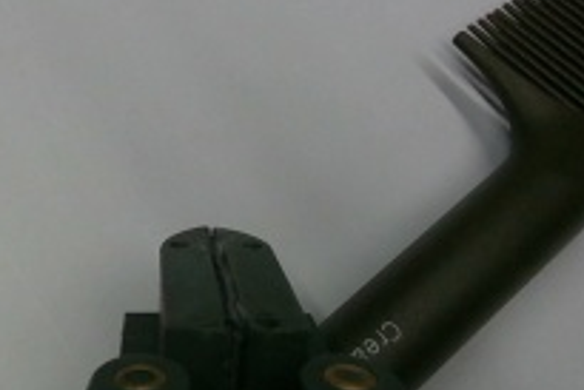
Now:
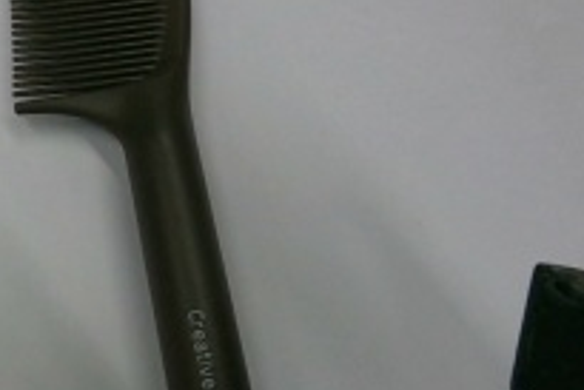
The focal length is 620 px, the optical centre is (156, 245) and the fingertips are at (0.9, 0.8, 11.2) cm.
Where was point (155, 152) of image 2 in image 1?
[530, 191]
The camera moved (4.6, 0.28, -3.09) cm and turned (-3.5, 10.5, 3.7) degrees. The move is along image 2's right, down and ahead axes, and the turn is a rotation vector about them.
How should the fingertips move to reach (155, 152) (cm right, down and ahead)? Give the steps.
In image 1: (530, 191)
Lens distortion: small
With the camera's turn undone = (530, 191) rotated by (3.5, -10.5, -3.7) degrees = (386, 140)
Disparity in x = 386 - 155 = 231 px
Pixels from centre = 386 - 156 = 230 px
Depth = (focal length * move right - pixels from centre * move ahead) / disparity = (620 * 4.6 - 230 * (-3.09)) / 231 = (2852 - (-710.7)) / 231 = 3562.7 / 231 = 15.4 cm
Right of the camera = (x - centre x) * depth / focal length = (155 - 156) * 15.4 / 620 = 0.0 cm
Down from the camera = (y - centre y) * depth / focal length = (152 - 245) * 15.4 / 620 = -2.3 cm
From the fingertips = (right, down, depth) - fingertips = (0.0, -2.3, 15.4) - (0.9, 0.8, 11.2) = (-0.9, -3.1, 4.2) cm
Between the fingers? no
